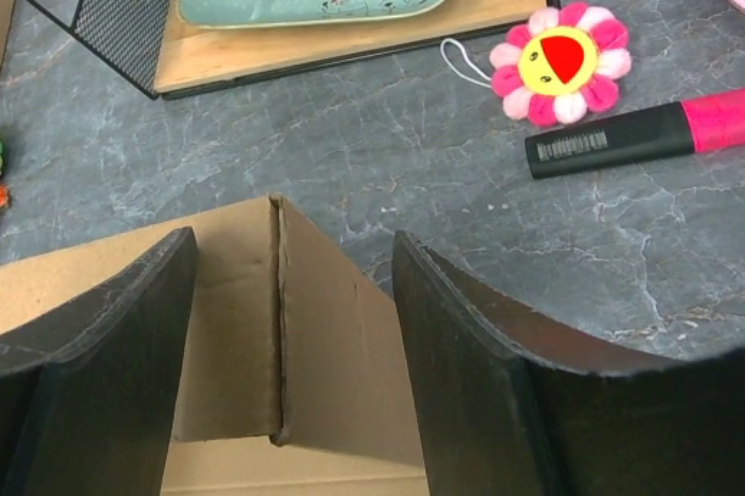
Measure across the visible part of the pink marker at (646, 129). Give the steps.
Physical size ≈ 2.4 cm
Opposite edges: (643, 110), (652, 158)
Size in the image = √((652 − 643)² + (158 − 110)²) = 49 px
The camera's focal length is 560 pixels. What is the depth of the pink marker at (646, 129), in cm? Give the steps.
Distance from the camera = focal length × physical size ÷ size in the image = 560 × 2.4 ÷ 49 = 27.4 cm
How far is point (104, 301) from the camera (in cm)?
9.7
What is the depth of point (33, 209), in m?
0.467
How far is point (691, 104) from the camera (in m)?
0.264
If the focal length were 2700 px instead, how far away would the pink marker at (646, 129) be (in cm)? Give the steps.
Distance from the camera = focal length × physical size ÷ size in the image = 2700 × 2.4 ÷ 49 = 132.2 cm
